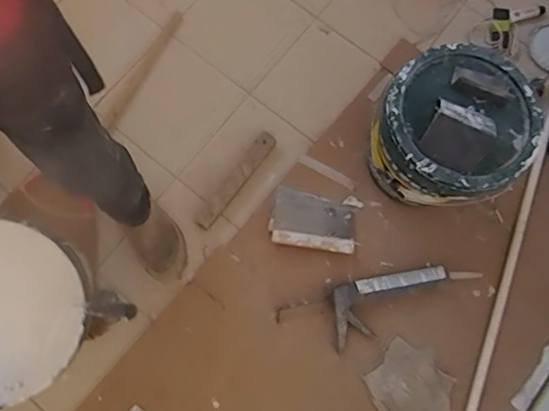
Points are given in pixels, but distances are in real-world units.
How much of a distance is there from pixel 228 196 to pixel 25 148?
2.199 ft

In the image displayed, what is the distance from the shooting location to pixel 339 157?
146.2 centimetres

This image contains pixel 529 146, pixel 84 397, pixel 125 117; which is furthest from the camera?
pixel 125 117

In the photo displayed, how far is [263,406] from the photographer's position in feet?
4.38

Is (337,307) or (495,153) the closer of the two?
(495,153)

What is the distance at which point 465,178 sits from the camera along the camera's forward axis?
1080mm

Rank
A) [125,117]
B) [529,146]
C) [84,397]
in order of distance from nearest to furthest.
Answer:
1. [529,146]
2. [84,397]
3. [125,117]

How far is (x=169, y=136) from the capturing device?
1.48 metres

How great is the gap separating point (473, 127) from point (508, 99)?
0.13 metres

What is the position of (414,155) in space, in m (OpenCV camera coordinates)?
(0.280, -0.103, 1.087)

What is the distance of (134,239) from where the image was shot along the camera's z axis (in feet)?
4.35

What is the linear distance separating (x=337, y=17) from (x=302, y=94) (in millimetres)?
285

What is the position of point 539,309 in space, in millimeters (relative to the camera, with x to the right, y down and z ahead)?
(666, 255, 1432)

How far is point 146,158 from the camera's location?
144.5 centimetres

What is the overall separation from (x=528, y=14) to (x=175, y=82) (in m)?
1.07

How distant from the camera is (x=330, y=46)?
1.56 meters

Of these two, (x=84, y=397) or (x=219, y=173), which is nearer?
(x=84, y=397)

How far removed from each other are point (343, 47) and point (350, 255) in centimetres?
62.4

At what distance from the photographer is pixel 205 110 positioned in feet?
4.90

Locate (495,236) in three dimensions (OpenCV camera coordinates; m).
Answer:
(0.575, 0.075, 1.450)

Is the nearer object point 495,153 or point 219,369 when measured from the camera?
point 495,153

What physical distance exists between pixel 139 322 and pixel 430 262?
0.74 metres

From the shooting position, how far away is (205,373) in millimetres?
1350
